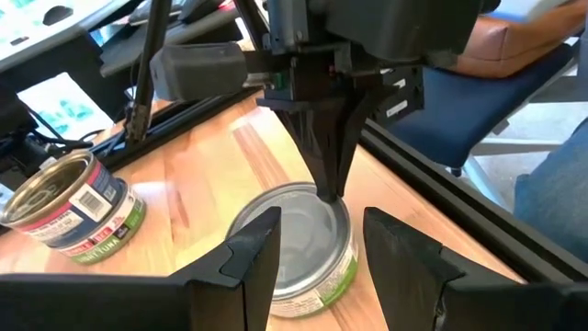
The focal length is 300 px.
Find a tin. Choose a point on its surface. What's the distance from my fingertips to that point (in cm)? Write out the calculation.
Where the fingertips would meet: pixel (323, 220), depth ≈ 11.0 cm
Tin: pixel (299, 244), depth ≈ 19.2 cm
Ahead = object depth - fingertip depth = 19.2 - 11.0 = 8.2 cm
Right of the fingertips ≈ -0.8 cm
Down from the fingertips ≈ 3.0 cm
Distance = √(ahead² + right² + down²) = √(8.2² + (-0.8)² + 3.0²) = 8.8 cm
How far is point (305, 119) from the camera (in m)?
0.175
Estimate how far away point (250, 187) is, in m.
0.285
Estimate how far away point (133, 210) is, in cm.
29.3
